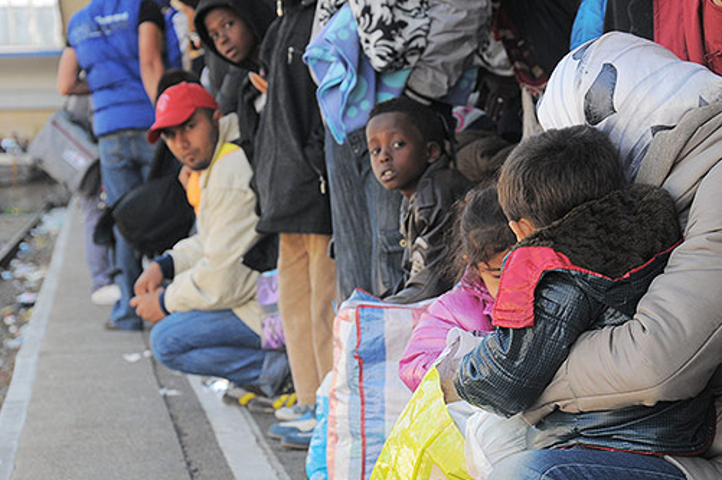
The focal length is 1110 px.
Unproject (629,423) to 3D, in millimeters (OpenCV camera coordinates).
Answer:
(523, 357, 2152)

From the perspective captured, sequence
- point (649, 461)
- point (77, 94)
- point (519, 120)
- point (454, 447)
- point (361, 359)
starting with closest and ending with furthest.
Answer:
1. point (649, 461)
2. point (454, 447)
3. point (361, 359)
4. point (519, 120)
5. point (77, 94)

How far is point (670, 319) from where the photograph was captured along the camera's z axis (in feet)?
6.51

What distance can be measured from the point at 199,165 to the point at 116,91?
2552mm

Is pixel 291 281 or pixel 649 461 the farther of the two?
pixel 291 281

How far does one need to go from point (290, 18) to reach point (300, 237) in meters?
0.97

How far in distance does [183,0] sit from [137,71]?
858 millimetres

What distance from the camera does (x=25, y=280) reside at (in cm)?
1359

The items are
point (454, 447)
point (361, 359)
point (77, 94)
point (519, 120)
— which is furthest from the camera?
point (77, 94)

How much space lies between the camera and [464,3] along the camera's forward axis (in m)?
4.00

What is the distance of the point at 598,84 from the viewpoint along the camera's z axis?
2.46 m

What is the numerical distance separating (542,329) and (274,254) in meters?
3.28

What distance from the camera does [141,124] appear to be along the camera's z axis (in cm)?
790

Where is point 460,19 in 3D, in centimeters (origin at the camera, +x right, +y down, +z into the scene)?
(36, -79, 401)

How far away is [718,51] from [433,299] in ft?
4.08

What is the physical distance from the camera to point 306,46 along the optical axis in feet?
15.0

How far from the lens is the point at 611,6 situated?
3.34 m

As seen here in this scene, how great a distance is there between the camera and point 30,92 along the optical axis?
39.5m

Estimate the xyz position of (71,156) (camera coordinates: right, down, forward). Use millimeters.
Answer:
(-2334, -673, 9020)

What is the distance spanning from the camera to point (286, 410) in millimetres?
5175

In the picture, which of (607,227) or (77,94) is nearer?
(607,227)

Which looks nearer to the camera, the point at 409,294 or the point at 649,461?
the point at 649,461

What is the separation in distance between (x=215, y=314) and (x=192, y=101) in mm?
1082
